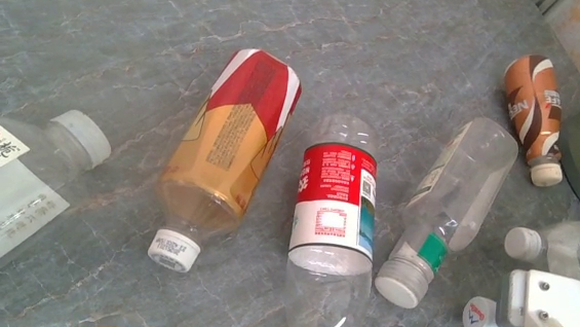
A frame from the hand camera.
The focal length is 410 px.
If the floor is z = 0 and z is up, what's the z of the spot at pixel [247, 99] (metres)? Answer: Around 0.066 meters
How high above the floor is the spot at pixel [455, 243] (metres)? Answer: Around 0.048 meters
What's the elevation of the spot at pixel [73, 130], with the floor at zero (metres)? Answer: Around 0.044 meters
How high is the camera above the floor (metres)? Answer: Around 0.308 meters
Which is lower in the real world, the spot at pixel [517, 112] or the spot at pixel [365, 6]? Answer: The spot at pixel [365, 6]
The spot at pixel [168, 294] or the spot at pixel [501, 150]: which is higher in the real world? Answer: The spot at pixel [501, 150]
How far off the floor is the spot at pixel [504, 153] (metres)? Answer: Around 0.066 meters
